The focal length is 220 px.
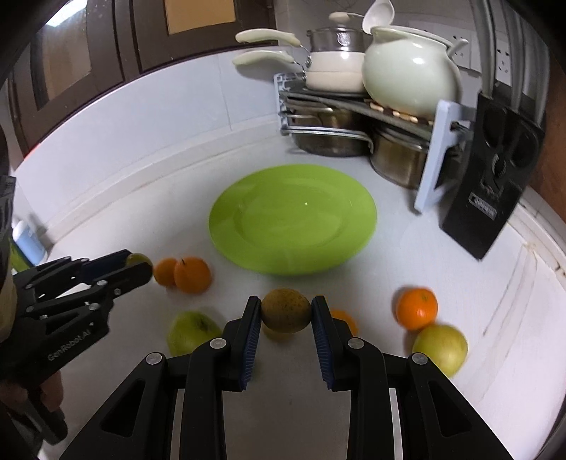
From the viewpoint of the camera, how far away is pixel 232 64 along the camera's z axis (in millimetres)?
350

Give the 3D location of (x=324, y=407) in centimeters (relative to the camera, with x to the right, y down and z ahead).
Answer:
(3.0, 13.1, 13.6)

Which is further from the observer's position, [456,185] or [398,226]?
[456,185]

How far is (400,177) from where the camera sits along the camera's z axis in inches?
12.46

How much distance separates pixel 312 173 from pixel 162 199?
282mm

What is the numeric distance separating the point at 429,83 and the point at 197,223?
367 mm

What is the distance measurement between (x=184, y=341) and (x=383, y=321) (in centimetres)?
17.4

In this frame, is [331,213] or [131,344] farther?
[331,213]

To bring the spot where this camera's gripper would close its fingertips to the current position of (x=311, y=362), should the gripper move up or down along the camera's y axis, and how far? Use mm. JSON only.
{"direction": "down", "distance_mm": 65}

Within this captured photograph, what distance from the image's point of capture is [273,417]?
13.3 centimetres

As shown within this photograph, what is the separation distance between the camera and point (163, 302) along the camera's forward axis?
0.704ft

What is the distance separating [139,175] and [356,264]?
0.479 meters

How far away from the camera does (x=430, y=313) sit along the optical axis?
15.1cm

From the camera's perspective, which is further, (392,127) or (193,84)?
(193,84)

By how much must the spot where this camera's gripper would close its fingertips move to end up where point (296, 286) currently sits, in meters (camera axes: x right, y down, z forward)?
(0.009, 0.008, 0.089)

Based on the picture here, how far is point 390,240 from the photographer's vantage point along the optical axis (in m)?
0.250

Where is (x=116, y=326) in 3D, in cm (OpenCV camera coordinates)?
(-20.7, 10.1, 19.1)

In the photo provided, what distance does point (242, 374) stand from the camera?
63 mm

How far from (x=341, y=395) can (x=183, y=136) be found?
1.752 ft

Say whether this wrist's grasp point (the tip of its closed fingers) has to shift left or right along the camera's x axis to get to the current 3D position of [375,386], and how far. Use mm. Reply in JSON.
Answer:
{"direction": "right", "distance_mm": 25}

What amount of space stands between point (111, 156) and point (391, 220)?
1.844ft

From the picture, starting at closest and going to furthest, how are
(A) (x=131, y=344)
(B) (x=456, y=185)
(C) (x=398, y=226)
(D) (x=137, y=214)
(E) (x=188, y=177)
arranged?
(A) (x=131, y=344)
(C) (x=398, y=226)
(B) (x=456, y=185)
(D) (x=137, y=214)
(E) (x=188, y=177)

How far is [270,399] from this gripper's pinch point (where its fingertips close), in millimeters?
93

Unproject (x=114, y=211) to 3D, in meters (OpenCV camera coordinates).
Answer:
(-0.382, -0.072, 0.370)

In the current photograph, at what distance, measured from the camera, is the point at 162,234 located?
11.66 inches

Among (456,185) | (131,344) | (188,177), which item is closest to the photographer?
(131,344)

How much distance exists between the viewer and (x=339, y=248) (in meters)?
0.229
